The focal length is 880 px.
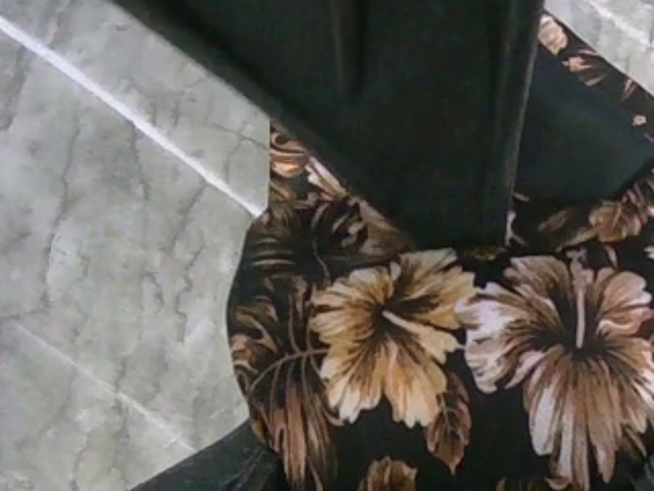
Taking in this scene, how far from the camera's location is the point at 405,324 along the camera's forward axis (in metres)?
0.11

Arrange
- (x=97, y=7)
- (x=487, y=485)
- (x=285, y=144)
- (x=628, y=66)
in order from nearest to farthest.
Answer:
(x=487, y=485)
(x=285, y=144)
(x=628, y=66)
(x=97, y=7)

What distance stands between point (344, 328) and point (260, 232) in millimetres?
23

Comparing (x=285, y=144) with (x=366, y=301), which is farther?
(x=285, y=144)

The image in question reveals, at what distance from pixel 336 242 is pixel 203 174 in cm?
5.7

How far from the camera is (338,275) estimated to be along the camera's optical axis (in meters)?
0.12

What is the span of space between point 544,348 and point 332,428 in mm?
28

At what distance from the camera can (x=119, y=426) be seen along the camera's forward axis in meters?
0.17

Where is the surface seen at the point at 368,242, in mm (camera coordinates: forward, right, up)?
(125, 6, 0)

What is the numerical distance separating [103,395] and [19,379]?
16 millimetres

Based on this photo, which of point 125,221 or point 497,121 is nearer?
point 497,121

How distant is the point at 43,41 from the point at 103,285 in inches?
2.06

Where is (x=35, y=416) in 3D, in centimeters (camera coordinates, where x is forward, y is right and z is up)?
(16.8, -5.0, -3.1)

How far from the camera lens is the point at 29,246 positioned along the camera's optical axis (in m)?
0.18

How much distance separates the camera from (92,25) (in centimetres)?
19.0

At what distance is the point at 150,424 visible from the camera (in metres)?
0.16

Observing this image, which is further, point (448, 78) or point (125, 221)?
point (125, 221)

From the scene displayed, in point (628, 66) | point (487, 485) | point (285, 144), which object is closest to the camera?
point (487, 485)

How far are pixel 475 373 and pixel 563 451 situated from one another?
0.01 metres

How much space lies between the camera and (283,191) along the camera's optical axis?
136 mm

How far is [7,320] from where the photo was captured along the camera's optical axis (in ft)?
0.57

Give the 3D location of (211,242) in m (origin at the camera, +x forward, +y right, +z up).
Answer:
(0.172, -0.020, 0.000)

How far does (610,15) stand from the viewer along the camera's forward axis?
171 millimetres
